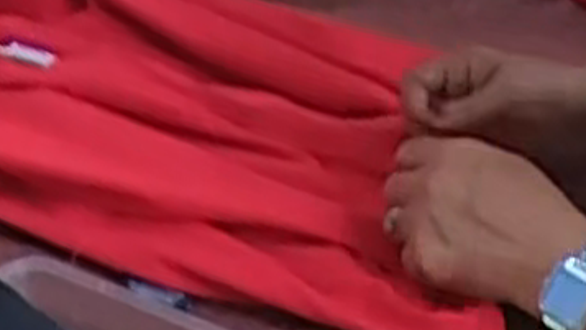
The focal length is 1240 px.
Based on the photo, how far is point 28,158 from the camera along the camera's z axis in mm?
732

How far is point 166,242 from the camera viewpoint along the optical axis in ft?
2.215

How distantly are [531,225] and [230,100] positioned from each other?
26.8 centimetres

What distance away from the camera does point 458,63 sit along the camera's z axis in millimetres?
782

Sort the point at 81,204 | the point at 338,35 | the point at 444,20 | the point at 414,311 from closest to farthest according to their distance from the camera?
1. the point at 414,311
2. the point at 81,204
3. the point at 338,35
4. the point at 444,20

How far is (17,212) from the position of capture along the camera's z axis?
716 mm

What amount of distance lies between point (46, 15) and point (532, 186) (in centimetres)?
38.1

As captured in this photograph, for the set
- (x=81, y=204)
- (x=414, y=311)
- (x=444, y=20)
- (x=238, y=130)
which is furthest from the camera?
(x=444, y=20)

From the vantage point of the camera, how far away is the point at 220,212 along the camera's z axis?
27.94 inches

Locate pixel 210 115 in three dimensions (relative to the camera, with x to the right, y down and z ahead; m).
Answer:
(-0.053, -0.032, 0.810)

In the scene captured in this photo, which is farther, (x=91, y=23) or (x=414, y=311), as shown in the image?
(x=91, y=23)

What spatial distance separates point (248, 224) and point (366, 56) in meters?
0.224

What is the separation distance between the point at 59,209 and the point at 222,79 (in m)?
0.202

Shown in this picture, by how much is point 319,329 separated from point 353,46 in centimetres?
30.3

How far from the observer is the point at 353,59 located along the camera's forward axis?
2.864 ft

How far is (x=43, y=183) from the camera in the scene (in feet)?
2.397

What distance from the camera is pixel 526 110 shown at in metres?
0.785

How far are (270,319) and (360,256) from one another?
6.7 cm

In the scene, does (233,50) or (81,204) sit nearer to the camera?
(81,204)

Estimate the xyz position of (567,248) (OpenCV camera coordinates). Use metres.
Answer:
(0.137, 0.042, 0.618)

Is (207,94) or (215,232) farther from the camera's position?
(207,94)

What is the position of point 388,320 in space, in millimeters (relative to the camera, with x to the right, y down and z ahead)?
(49, 81, 639)

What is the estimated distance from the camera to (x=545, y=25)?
1.079m
